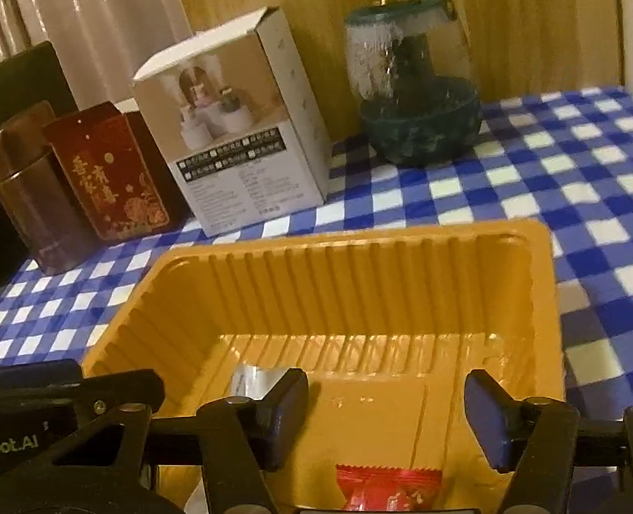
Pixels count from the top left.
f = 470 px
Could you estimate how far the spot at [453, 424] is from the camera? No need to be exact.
Roughly 9 in.
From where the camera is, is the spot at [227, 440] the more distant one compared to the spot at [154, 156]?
No.
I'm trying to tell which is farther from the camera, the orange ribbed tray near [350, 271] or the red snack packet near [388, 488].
The orange ribbed tray.
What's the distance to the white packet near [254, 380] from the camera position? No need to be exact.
Roughly 11 in.
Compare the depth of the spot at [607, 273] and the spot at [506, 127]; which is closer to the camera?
The spot at [607, 273].
